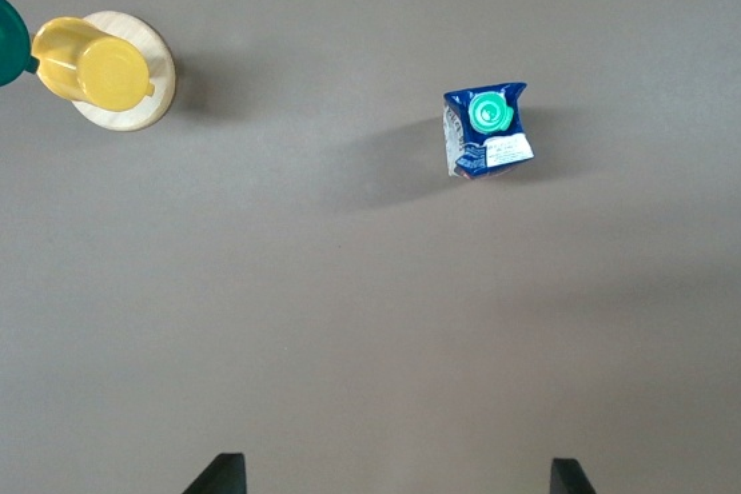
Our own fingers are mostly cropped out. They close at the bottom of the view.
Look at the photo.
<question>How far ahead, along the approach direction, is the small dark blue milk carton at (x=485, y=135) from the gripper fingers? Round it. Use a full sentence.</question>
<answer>The fingertips would draw level with the small dark blue milk carton after a forward move of 28 centimeters.</answer>
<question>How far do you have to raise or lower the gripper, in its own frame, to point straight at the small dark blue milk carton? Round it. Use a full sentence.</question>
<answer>Measured in the wrist cam image, the small dark blue milk carton's vertical distance from the end effector's aim line is 17 centimeters up.</answer>
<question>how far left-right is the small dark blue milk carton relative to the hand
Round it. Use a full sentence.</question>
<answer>Lining my fingers up with the small dark blue milk carton takes a sideways move of 5 centimeters to the right.</answer>
